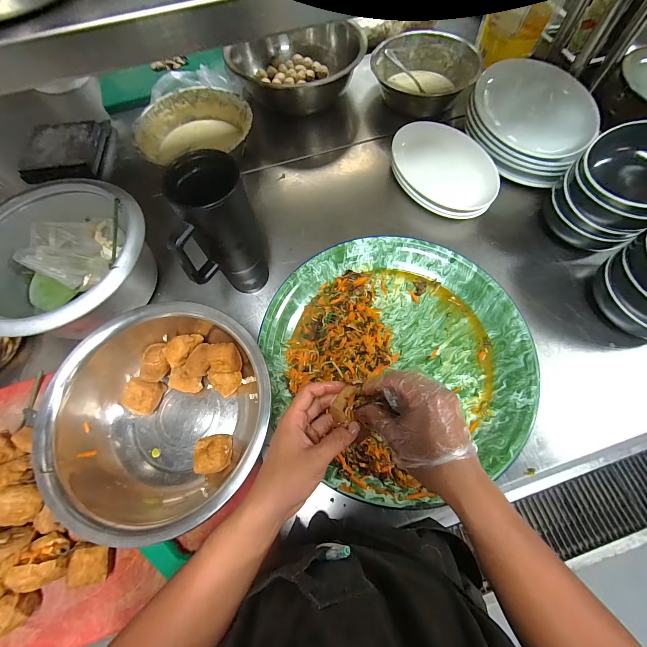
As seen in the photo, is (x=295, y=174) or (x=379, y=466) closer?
(x=379, y=466)

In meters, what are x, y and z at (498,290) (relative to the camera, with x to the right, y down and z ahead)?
(0.308, -0.058, 0.533)

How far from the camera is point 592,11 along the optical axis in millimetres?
746

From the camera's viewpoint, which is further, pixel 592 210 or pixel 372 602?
pixel 592 210

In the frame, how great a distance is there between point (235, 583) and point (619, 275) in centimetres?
69.0

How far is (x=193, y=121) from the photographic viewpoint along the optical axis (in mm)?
744

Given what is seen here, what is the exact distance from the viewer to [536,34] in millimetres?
774

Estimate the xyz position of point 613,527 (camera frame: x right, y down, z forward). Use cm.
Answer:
(113.0, 79.6, 118.3)

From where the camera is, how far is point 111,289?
458 mm

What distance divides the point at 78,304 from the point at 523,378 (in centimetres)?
68.7

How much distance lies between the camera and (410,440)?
283 millimetres

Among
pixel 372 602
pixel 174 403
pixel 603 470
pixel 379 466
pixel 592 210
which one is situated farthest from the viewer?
pixel 603 470

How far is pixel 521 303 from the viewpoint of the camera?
589 millimetres

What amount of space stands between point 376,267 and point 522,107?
679mm

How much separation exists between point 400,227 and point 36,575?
0.76 meters

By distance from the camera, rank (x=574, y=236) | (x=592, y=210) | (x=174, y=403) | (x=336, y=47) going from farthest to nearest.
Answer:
(x=336, y=47), (x=574, y=236), (x=592, y=210), (x=174, y=403)

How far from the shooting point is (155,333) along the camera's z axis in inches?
19.77

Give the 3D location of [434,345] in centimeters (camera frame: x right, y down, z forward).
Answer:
(19.4, 3.8, 53.0)

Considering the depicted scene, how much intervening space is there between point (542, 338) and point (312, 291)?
16.80 inches

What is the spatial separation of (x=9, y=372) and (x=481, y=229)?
0.96 m

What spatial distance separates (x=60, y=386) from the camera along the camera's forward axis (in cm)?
41.0

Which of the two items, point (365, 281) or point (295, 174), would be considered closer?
point (365, 281)

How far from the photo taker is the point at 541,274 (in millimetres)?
611
